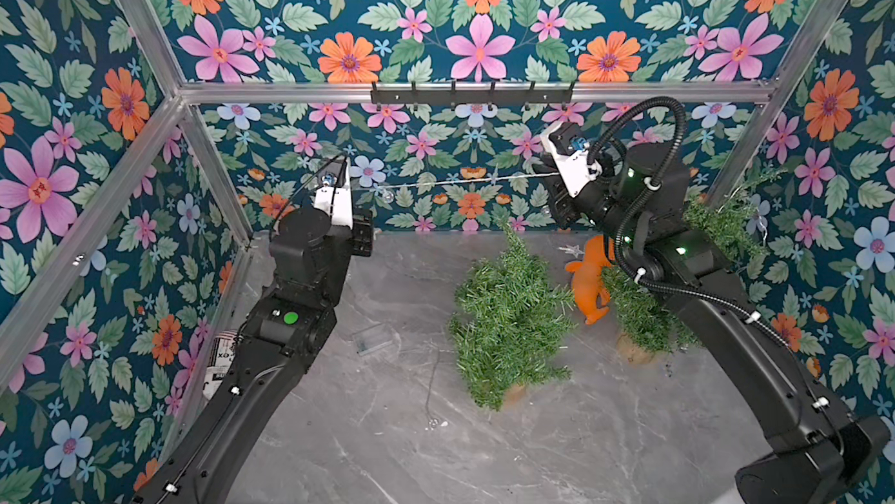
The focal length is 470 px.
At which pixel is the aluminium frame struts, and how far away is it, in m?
(189, 98), 0.946 m
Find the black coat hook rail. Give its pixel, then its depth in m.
(376, 99), 0.936 m
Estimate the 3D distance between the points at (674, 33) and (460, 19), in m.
0.395
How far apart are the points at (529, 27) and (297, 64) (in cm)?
44.5
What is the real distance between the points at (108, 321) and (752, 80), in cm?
128.2
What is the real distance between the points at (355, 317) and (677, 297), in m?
0.727
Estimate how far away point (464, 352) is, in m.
0.742
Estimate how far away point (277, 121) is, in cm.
101.5
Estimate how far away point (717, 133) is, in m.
1.043
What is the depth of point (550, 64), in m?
0.922
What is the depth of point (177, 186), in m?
0.975
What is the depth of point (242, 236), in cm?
124.2
